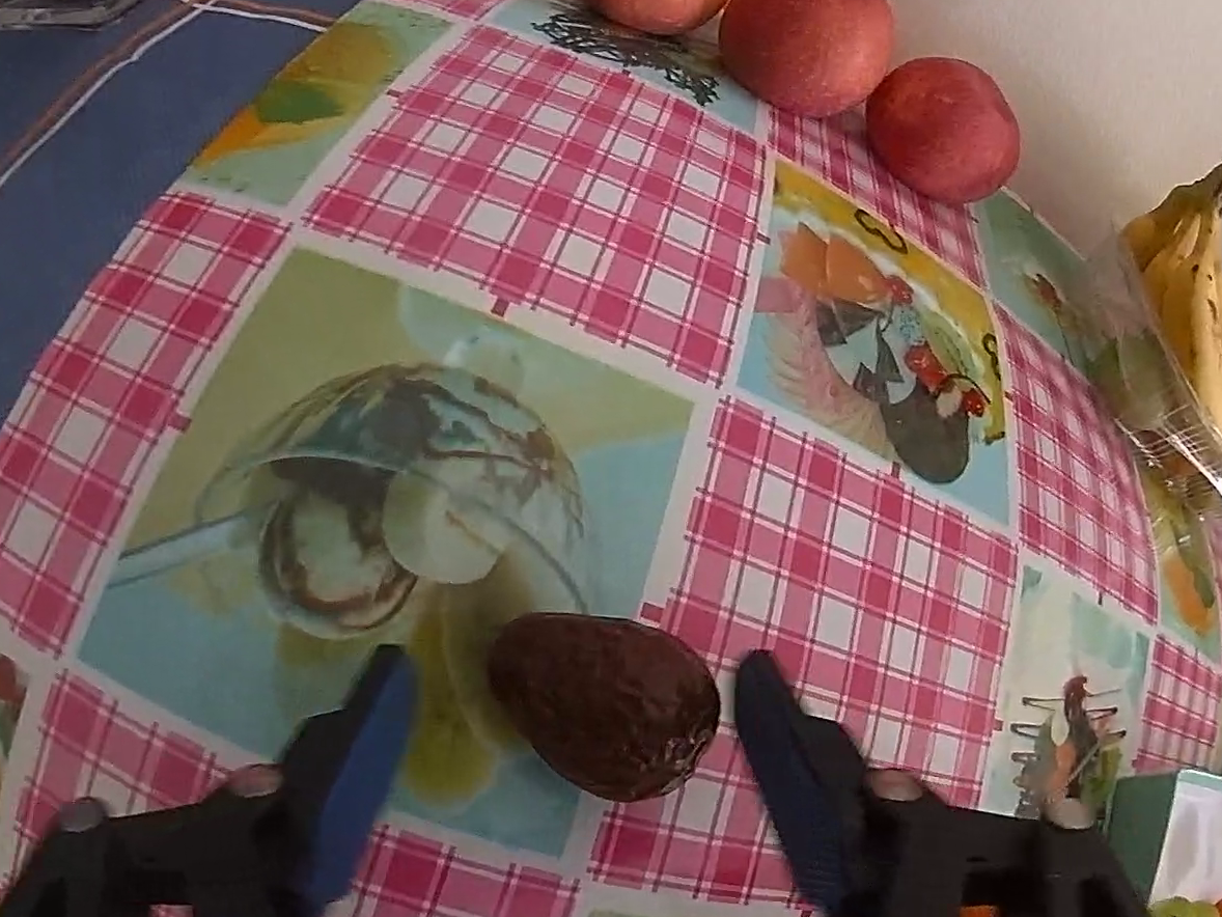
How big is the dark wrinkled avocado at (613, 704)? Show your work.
Real span ≈ 4.5 cm
Edges: (496, 636), (700, 755)
Apparent span = √((700 − 496)² + (755 − 636)²) = 236 px
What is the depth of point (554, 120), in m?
0.184
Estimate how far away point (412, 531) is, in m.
0.134
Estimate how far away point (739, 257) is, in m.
0.183
